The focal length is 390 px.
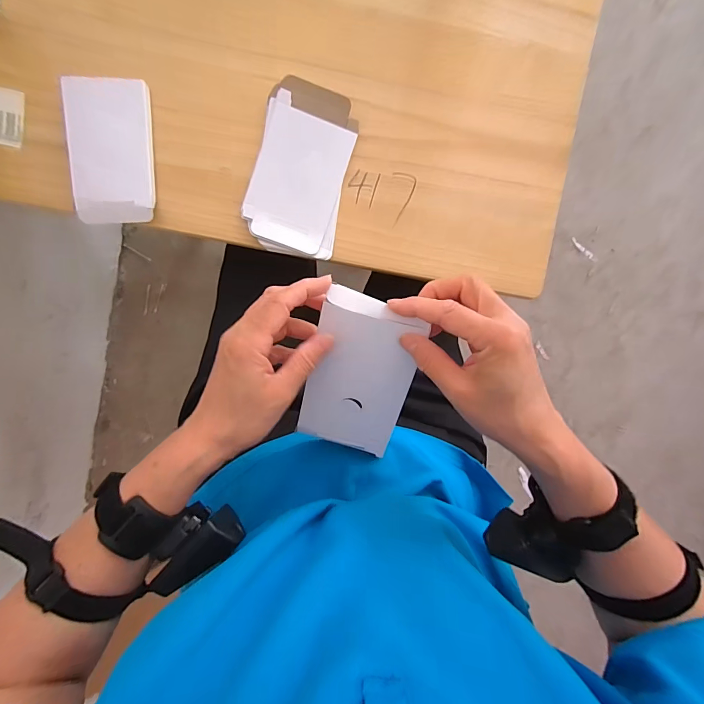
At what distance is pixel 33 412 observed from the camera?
0.69 meters

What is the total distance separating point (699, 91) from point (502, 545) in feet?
4.15

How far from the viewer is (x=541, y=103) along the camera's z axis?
18.82 inches

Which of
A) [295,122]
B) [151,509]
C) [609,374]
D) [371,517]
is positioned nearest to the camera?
[151,509]

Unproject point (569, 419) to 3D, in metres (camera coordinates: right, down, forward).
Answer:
(0.560, 0.174, 0.993)

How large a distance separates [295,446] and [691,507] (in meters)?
1.22

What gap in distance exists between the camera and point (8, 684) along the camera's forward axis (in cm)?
23.1

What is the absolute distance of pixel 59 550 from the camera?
0.25 m

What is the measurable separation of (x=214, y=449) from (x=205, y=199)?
1.057 ft

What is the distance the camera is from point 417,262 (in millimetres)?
488

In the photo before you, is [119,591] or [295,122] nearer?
[119,591]

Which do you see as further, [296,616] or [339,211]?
[339,211]

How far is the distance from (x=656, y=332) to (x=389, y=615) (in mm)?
1140

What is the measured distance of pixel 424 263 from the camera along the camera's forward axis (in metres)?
0.49

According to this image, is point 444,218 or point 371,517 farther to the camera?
point 444,218

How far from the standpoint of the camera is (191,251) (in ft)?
2.93

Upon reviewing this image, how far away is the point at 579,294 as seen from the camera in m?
1.00

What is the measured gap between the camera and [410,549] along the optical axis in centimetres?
27.6

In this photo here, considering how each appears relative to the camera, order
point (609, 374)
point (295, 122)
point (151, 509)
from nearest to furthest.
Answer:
point (151, 509), point (295, 122), point (609, 374)

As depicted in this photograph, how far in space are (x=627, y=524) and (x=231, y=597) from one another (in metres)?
0.25

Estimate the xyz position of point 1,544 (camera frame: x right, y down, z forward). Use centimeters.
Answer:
(-22.0, 12.1, 24.2)

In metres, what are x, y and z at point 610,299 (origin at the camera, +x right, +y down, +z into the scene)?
(0.673, -0.137, 1.005)

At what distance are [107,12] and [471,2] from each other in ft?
1.38
